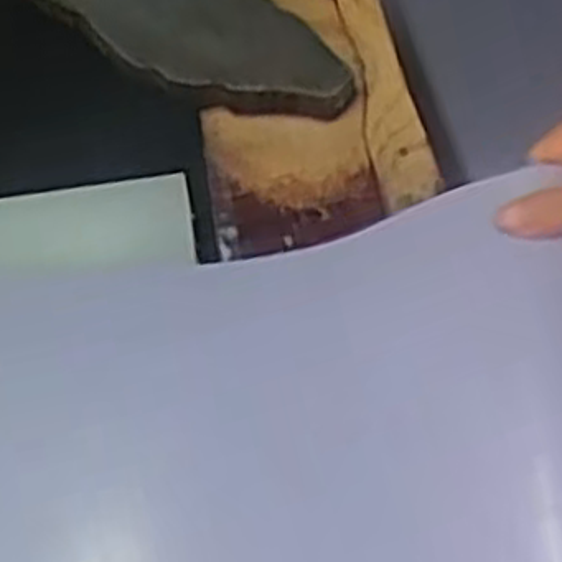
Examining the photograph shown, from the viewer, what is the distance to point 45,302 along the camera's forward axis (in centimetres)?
58.5

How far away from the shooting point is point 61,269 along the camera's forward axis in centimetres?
60.1

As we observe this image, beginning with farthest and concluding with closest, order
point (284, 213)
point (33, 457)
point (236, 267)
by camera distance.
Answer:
point (284, 213), point (236, 267), point (33, 457)

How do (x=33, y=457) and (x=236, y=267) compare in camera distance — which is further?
(x=236, y=267)

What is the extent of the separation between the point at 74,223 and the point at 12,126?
5.75 inches

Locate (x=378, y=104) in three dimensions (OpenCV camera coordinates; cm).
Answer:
(5.9, -10.8, 69.3)

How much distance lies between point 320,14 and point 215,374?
1.030 ft

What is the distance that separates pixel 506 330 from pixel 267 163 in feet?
0.71

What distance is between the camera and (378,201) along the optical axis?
657 millimetres

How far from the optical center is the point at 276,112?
703mm

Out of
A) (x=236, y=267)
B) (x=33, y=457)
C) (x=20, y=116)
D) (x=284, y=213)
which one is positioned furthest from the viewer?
(x=20, y=116)

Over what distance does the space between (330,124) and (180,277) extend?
0.554ft

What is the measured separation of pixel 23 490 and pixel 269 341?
0.13 metres

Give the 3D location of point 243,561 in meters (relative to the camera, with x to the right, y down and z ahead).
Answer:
(-0.017, 0.118, 0.497)

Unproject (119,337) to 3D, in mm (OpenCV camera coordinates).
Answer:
(-81, 28, 566)

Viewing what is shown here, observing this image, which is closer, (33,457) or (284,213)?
(33,457)

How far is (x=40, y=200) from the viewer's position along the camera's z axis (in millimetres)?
620

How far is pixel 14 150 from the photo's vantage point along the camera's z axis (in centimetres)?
72.6

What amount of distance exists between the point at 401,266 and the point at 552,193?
7.8 cm

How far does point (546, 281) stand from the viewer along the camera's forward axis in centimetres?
52.4

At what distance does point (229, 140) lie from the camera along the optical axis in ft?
2.30

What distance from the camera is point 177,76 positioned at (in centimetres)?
70.0
